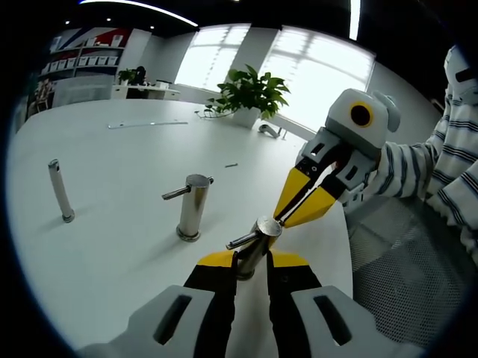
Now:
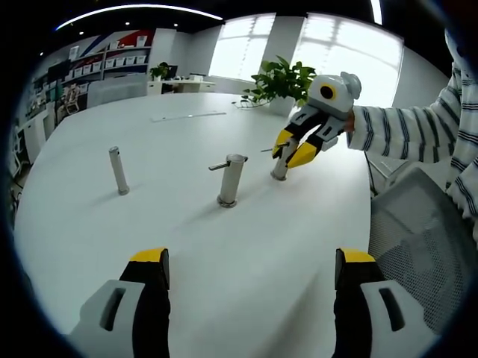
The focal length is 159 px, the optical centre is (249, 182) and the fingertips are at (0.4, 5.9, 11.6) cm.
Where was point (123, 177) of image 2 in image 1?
[66, 199]
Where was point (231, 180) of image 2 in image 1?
[192, 208]
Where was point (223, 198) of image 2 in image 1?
[184, 230]
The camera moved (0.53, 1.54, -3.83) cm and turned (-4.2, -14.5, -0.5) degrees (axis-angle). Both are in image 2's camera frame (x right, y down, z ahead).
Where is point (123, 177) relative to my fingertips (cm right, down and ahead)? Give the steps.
Same point in image 1: (66, 199)
Lens distortion: too large to triangulate
Estimated depth ≈ 15.2 cm
Right of the camera ≈ -15.8 cm
Down from the camera ≈ -0.6 cm
Offset = (right, down, depth) - fingertips = (-15.8, -0.6, 15.2) - (0.4, 5.9, 11.6) = (-16.2, -6.5, 3.6) cm
Between the fingers? no
